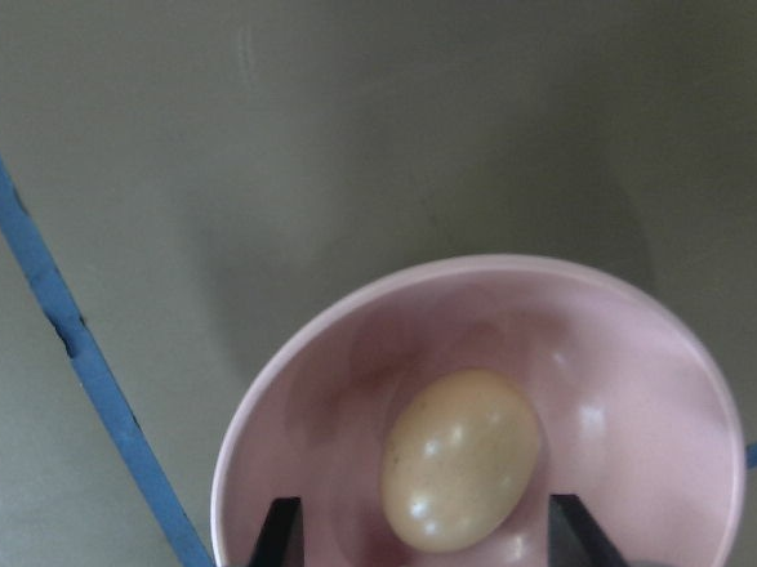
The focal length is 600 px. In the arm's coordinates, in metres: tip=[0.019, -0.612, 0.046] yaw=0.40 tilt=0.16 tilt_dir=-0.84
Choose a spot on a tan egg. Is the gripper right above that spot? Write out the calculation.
Tan egg: pixel (463, 445)
Going straight down, the gripper lands at: (415, 492)
Error right in the picture ≈ 0.015 m
Error up in the picture ≈ 0.014 m
Picture right, in the arm's axes = (cos(yaw), sin(yaw)) = (cos(0.40), sin(0.40)) = (0.921, 0.389)
Picture up, in the arm's axes = (-sin(yaw), cos(yaw)) = (-0.389, 0.921)
Move = error right × picture right + error up × picture up = 0.015 × (0.921, 0.389) + 0.014 × (-0.389, 0.921) = (0.008, 0.019) m
Goal = tip + move = (0.019, -0.612) + (0.008, 0.019) = (0.027, -0.593) m
Length of the move = √(0.008² + 0.019²) = 0.021 m
Lined up (within 0.02 m)? 0.021 ≥ 0.02, so no
